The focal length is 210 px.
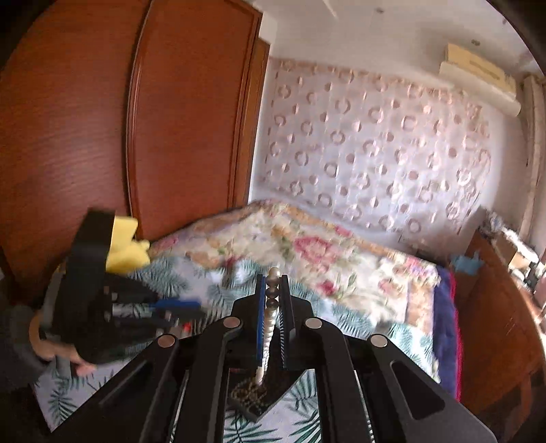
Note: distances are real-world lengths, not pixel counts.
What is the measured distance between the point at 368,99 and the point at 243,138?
1208 millimetres

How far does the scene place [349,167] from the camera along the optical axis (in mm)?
1809

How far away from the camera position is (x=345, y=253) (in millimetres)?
1125

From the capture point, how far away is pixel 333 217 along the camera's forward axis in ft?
6.787

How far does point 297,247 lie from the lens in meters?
1.095

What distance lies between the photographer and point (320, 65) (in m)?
1.550

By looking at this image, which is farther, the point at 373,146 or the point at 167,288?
the point at 373,146

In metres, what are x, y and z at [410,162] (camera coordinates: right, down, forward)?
(1.206, -0.593, 1.485)

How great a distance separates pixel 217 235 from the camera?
994mm

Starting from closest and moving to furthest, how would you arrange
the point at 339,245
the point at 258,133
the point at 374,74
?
the point at 339,245 < the point at 374,74 < the point at 258,133

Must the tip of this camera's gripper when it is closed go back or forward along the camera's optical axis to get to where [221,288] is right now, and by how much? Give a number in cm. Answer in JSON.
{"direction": "forward", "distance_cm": 28.5}

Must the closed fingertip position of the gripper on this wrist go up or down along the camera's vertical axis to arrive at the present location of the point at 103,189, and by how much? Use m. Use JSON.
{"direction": "up", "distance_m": 0.208}

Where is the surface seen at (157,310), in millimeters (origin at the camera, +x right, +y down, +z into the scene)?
(-116, 82, 179)

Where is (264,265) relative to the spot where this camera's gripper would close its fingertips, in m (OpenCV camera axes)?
(-0.032, 0.121, 0.787)

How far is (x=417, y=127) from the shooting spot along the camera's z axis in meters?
1.330

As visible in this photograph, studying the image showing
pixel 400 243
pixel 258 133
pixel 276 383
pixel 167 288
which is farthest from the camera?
pixel 258 133

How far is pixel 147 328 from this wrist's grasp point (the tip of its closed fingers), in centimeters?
12.5

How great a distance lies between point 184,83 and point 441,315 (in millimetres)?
1654

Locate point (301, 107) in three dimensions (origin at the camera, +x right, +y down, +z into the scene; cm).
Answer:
(29.4, -121.4, 181.6)

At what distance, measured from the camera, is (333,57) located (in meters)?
1.453

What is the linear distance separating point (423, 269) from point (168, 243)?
1417 mm

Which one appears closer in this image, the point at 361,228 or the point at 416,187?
the point at 416,187

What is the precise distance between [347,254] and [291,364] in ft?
3.708

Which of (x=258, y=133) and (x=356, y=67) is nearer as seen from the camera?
(x=356, y=67)

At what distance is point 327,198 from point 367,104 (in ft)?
3.339

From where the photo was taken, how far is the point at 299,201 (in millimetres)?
2211

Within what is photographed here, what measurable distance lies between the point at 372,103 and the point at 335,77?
0.433 meters
